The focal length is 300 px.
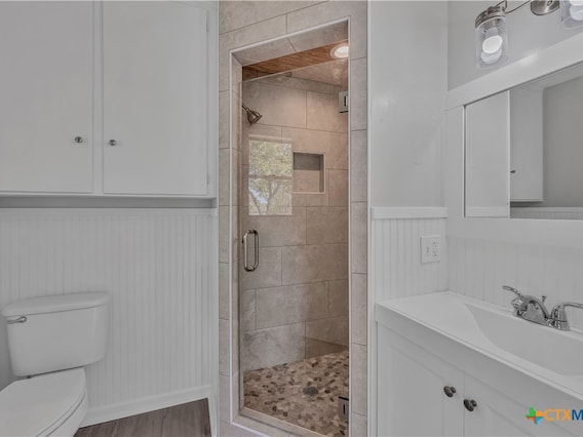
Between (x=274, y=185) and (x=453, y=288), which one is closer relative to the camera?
(x=453, y=288)

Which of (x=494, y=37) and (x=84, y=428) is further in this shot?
(x=84, y=428)

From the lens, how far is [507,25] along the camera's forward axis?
123 cm

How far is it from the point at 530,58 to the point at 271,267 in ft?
5.43

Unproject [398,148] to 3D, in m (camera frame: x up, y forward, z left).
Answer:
(0.32, 1.39, -0.49)

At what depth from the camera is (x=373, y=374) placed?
132 cm

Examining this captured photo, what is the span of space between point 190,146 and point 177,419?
158 centimetres

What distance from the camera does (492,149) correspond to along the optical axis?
1.32 m

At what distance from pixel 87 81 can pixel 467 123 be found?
182 centimetres

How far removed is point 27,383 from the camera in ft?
4.45

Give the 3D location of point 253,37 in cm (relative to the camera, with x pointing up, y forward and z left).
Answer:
(92, 151, 20)

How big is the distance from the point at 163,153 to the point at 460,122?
149 cm

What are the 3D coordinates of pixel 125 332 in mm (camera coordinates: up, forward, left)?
(-688, 1778, 998)

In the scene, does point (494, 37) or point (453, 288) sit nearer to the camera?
point (494, 37)

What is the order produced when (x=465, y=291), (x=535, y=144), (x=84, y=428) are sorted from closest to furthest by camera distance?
(x=535, y=144) → (x=465, y=291) → (x=84, y=428)

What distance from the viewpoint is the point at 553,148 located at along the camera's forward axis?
3.62ft

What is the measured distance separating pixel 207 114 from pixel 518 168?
1.49 metres

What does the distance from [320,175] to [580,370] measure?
1514mm

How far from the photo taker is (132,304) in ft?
5.88

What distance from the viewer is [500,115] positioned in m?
1.27

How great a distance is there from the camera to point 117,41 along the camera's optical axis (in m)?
1.49

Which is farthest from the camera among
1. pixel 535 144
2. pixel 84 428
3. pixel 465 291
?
pixel 84 428

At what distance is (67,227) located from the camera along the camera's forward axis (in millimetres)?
1649
